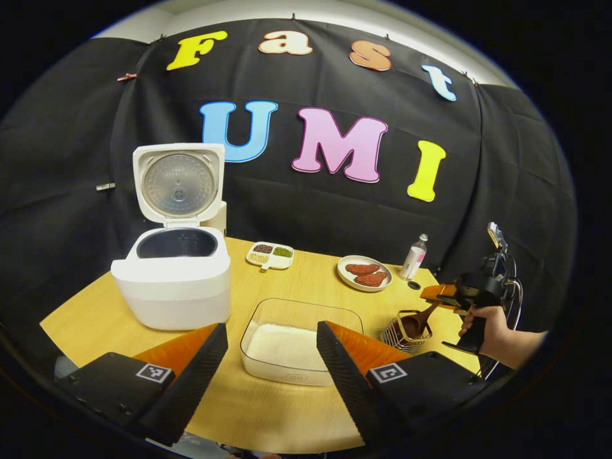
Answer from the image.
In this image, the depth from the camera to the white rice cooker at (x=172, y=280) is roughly 25.3 centimeters.
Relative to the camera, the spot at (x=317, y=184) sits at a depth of 78.3 centimeters.
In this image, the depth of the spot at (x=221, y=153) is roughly 43.7 centimeters.
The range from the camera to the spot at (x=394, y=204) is 81.3 centimeters.
